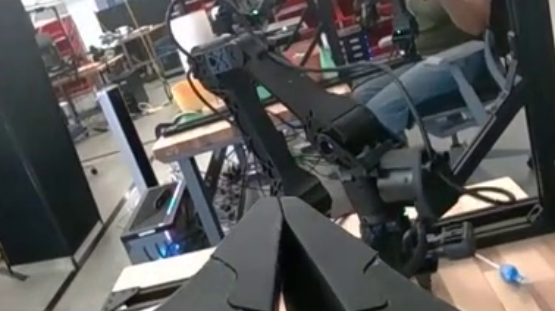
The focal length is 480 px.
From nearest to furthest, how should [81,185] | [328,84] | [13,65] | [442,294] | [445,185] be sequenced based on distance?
1. [445,185]
2. [442,294]
3. [328,84]
4. [13,65]
5. [81,185]

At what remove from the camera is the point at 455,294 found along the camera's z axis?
667 millimetres

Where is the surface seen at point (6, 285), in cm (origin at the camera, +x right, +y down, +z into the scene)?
(-185.8, 89.3, 314.2)

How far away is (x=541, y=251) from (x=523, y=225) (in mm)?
48

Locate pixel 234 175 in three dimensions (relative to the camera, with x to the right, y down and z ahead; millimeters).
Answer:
(-269, 119, 2904)

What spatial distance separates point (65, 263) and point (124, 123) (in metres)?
1.060

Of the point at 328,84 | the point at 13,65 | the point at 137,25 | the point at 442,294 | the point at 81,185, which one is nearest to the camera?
the point at 442,294

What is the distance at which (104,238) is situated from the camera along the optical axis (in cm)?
338.0

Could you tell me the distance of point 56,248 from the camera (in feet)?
10.341

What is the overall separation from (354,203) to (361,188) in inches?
1.11

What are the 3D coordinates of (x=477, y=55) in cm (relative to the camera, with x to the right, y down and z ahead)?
(83.9, -42.5, 204.9)

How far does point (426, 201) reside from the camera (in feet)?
1.696

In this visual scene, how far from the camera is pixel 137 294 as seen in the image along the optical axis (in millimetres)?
847

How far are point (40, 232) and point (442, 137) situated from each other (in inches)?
102.26

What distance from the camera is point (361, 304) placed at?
0.062 meters

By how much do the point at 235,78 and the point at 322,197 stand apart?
0.218 m

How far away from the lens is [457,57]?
2020 mm

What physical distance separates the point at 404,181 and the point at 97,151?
493.7cm

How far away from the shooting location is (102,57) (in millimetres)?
5102

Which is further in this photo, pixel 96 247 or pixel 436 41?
pixel 96 247

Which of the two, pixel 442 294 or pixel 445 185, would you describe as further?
pixel 442 294

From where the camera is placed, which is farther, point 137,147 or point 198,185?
point 137,147

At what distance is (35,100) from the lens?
10.256 ft
